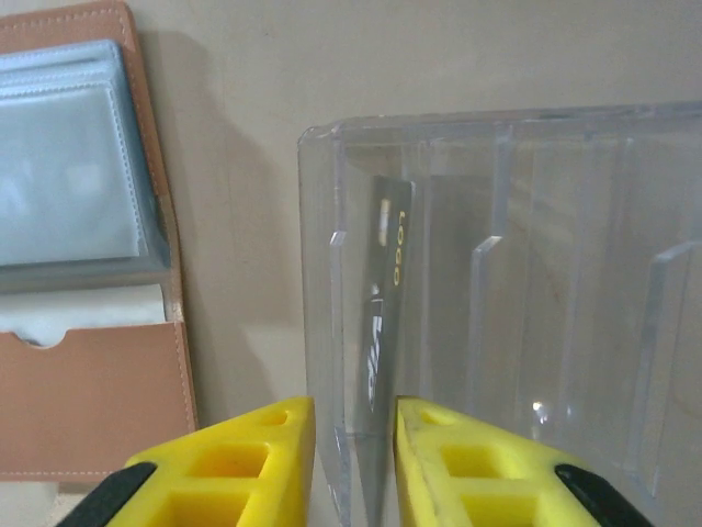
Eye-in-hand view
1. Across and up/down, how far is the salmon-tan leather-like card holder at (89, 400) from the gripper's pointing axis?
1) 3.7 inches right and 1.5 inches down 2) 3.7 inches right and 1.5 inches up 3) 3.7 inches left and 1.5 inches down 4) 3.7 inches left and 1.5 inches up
3
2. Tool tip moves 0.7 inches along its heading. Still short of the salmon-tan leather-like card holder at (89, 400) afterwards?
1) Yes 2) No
1
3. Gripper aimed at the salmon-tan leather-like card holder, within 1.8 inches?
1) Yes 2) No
2
